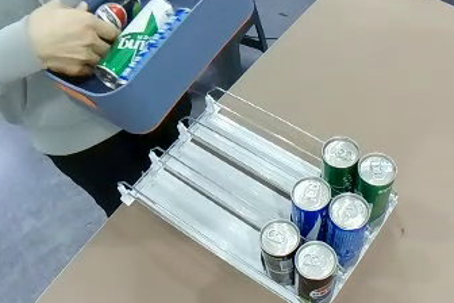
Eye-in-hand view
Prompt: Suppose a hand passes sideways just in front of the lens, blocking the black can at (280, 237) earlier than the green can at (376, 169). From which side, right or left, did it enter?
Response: left

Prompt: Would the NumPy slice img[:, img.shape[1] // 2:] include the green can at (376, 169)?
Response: yes

